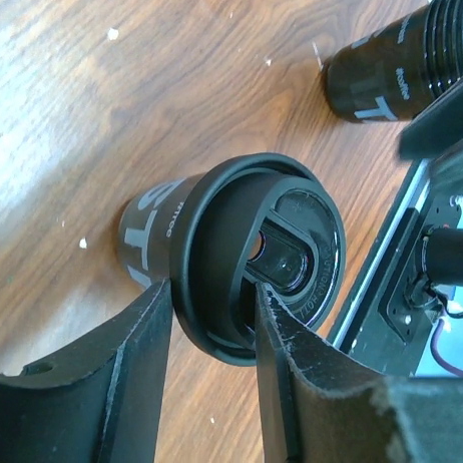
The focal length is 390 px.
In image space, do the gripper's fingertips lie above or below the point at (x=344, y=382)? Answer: above
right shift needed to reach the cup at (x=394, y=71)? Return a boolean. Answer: true
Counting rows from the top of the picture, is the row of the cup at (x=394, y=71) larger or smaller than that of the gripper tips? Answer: smaller
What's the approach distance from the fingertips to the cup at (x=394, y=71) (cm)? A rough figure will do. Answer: 18
